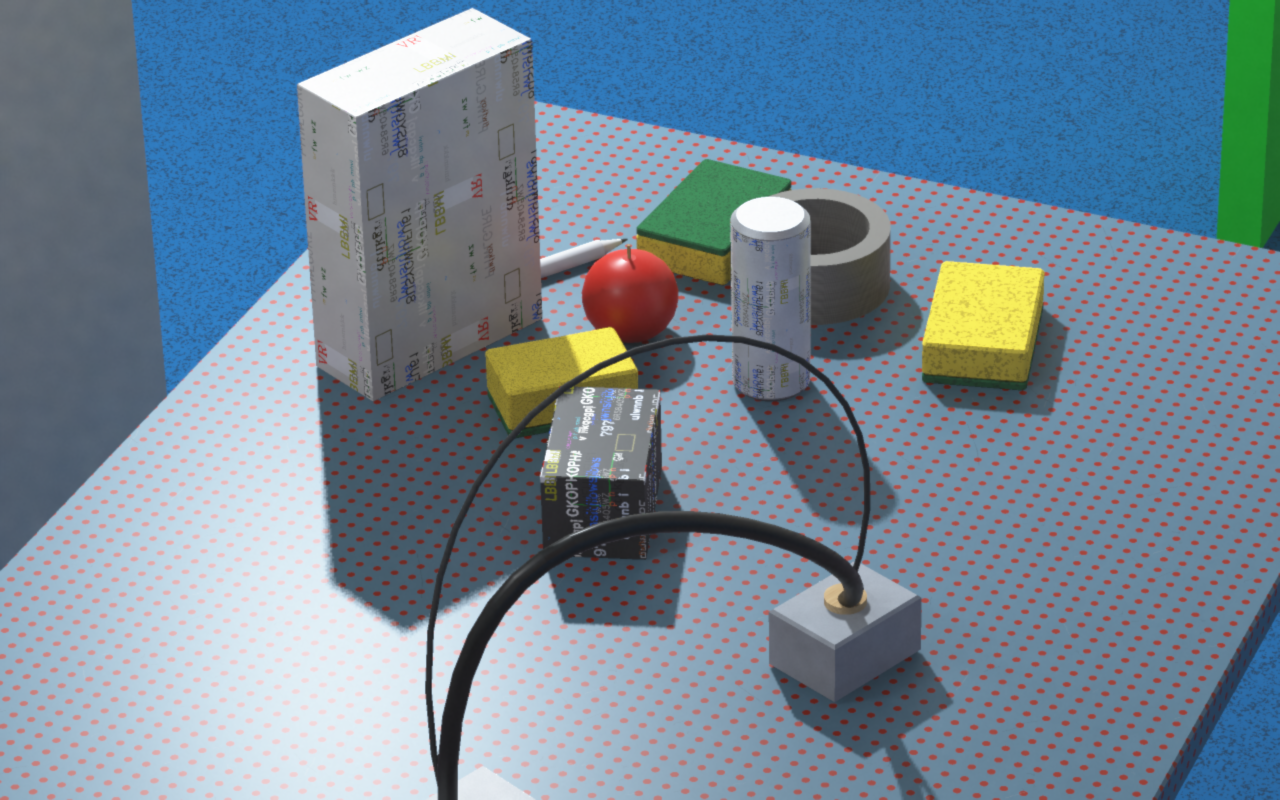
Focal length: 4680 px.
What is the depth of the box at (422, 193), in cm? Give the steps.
Physical size ≈ 23.4 cm
Endpoints: (412, 34), (435, 370)
Apparent size = sqrt((435 - 412)^2 + (370 - 34)^2) = 337 px
Depth = focal length * physical size / apparent size = 4680 * 23.4 / 337 = 325.0 cm
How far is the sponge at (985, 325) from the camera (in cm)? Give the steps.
Physical size ≈ 7.5 cm
Endpoints: (928, 321), (1038, 330)
Apparent size = sqrt((1038 - 928)^2 + (330 - 321)^2) = 110 px
Depth = focal length * physical size / apparent size = 4680 * 7.5 / 110 = 319.1 cm
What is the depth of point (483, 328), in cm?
322.0
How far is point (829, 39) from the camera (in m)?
5.034
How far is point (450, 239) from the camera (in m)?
3.161
